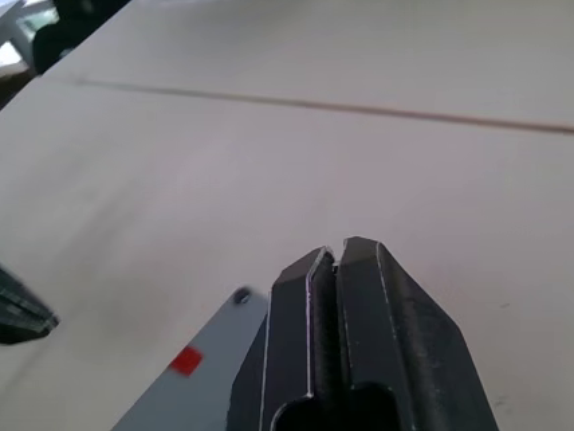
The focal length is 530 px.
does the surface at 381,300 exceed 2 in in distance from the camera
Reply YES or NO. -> YES.
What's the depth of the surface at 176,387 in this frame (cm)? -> 13.1 cm.
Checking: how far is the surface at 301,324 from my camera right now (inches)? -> 2.8 in.
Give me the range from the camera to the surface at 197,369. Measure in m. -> 0.133 m.
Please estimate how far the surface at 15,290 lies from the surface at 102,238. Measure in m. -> 0.113 m.
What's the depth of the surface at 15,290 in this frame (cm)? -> 20.9 cm.
